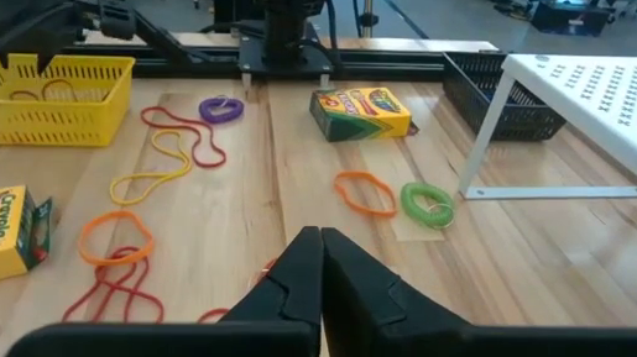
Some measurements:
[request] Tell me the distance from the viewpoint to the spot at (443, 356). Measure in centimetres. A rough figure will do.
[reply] 4
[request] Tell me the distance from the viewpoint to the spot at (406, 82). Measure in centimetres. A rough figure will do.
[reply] 59
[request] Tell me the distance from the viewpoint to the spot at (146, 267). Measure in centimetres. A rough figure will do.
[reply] 29
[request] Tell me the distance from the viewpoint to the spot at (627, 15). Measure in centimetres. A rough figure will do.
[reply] 411
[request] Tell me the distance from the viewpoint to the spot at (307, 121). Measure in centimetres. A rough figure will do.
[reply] 48
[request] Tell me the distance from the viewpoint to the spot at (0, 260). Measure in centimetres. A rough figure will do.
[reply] 25
